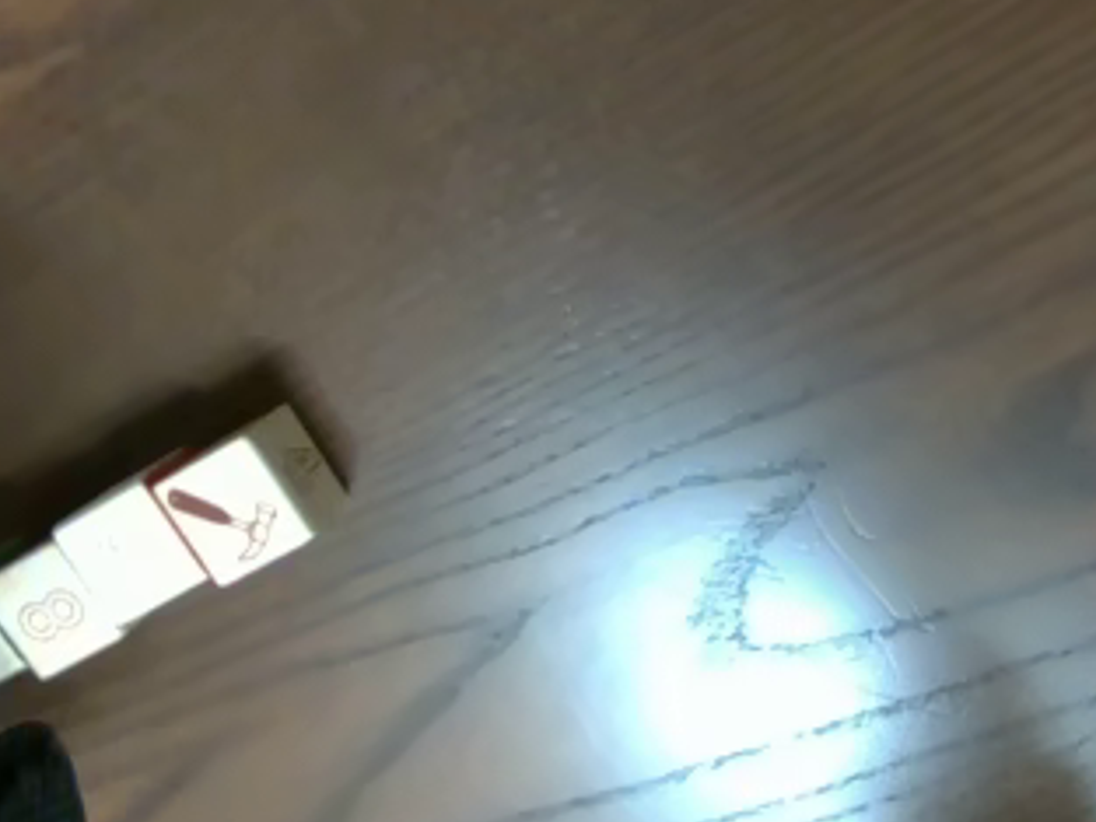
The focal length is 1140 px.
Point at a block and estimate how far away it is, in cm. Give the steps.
Location: (50, 613)
Edge pixels: (8, 563), (82, 656)
Size in the image = √((82 - 8)² + (656 - 563)²) = 119 px
Physical size ≈ 3.0 cm
Depth = focal length × physical size / size in the image = 1140 × 3.0 / 119 = 28.7 cm
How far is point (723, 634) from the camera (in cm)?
30.3
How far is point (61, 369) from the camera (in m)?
0.301
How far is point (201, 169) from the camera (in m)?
0.283
